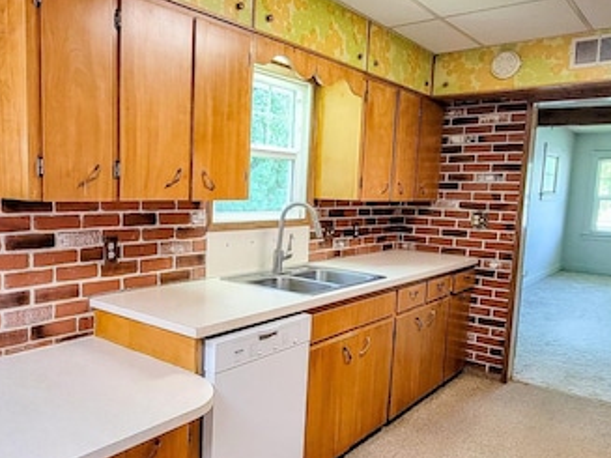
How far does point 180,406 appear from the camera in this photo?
1.46m

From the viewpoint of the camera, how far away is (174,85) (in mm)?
1997

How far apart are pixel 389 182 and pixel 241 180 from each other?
4.92 feet

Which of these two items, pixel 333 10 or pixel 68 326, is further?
pixel 333 10

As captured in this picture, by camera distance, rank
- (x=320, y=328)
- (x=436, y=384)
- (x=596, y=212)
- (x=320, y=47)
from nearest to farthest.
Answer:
(x=320, y=328) < (x=320, y=47) < (x=436, y=384) < (x=596, y=212)

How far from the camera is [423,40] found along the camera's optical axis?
3.69 metres

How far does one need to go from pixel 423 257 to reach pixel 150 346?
2.60m

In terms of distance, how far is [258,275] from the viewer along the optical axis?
112 inches

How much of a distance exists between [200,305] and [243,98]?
0.97 meters

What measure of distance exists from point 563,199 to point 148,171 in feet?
29.6

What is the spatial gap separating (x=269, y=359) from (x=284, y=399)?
232 millimetres

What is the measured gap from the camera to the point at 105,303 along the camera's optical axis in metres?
1.96

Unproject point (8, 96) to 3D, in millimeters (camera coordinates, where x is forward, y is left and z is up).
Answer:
(1566, 975, 432)

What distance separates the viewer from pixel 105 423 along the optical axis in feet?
4.26

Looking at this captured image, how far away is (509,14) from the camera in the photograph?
3149 millimetres

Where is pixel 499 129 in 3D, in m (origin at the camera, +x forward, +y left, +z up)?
(4.03, -1.39, 0.72)

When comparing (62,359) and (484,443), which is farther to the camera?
(484,443)

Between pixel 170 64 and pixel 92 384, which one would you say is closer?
pixel 92 384

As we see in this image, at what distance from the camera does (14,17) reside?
153 cm

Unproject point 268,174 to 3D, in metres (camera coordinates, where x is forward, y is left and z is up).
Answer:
(3.03, 0.24, 0.32)

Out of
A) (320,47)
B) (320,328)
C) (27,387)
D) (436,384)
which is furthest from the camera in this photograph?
(436,384)

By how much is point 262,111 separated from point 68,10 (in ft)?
4.67

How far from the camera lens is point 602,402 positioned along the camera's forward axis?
379cm
